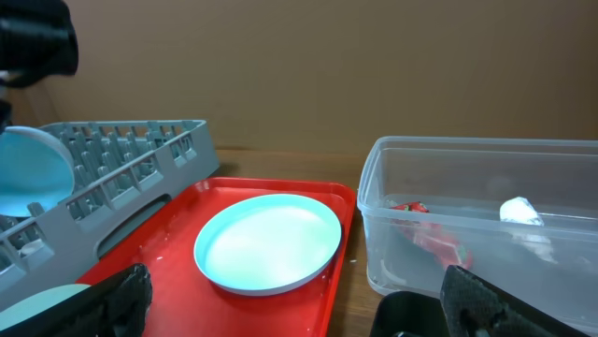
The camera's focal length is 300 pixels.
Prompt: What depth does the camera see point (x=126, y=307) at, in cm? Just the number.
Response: 8.2

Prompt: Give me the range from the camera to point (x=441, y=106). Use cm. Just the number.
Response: 53.1

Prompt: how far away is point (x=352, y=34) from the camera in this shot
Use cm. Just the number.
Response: 52.9

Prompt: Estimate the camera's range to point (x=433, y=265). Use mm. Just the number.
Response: 275

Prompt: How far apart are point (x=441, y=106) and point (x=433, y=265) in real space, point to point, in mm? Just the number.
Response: 348

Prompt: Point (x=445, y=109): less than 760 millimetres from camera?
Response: yes

